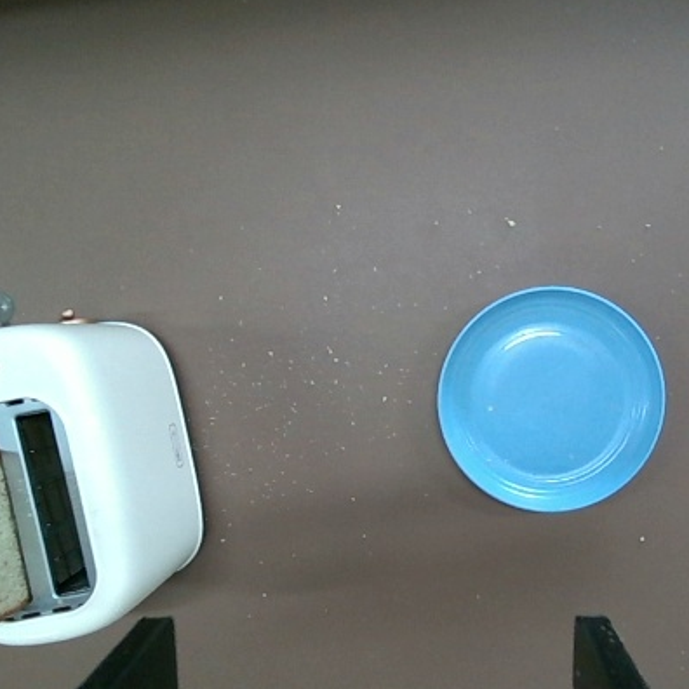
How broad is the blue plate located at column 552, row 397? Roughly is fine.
Around 8 inches.
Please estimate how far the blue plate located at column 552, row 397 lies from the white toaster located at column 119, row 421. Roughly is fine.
Around 14 inches.
